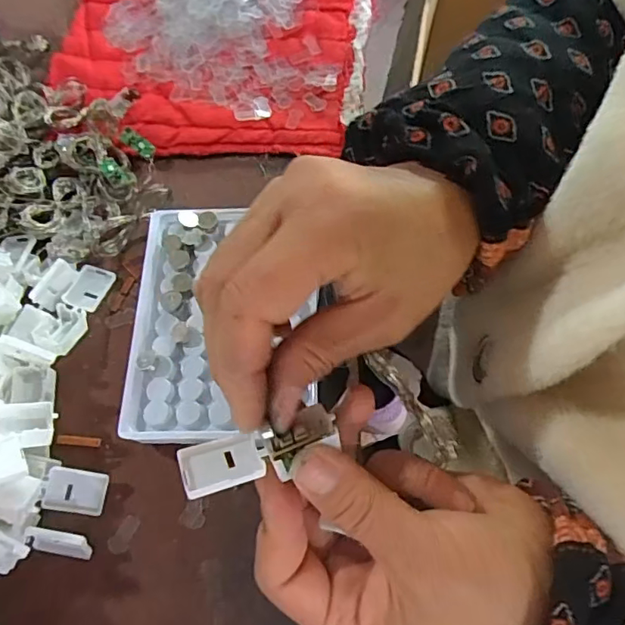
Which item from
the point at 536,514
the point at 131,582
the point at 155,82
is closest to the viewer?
the point at 536,514

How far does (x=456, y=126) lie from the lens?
20.3cm

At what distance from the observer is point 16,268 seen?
29.2 centimetres

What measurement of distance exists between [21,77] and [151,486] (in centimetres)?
28.2

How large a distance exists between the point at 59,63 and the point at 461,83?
0.943 ft

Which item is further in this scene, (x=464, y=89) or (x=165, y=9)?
(x=165, y=9)

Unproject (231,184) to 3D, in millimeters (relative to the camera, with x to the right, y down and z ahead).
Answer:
(-52, -82, 341)

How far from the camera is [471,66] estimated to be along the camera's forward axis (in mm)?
233

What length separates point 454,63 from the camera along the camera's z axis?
0.241 meters

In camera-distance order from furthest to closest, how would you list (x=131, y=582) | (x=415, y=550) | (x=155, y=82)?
1. (x=155, y=82)
2. (x=131, y=582)
3. (x=415, y=550)

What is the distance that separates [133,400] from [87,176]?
151 mm

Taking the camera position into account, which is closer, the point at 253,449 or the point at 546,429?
the point at 253,449

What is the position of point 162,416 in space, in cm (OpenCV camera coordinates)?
(-7.3, 5.1, 26.2)

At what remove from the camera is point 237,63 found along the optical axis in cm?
37.3

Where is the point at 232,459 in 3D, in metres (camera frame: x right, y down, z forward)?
(-0.028, 0.052, 0.188)

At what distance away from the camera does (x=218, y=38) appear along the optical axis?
380 mm

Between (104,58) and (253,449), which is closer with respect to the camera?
(253,449)

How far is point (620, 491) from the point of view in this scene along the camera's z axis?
19.4 centimetres

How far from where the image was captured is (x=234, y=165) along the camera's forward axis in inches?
13.55

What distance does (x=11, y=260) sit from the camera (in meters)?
0.296

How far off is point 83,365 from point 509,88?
24.8 cm

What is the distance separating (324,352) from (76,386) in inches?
6.48

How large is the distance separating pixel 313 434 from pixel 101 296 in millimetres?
174
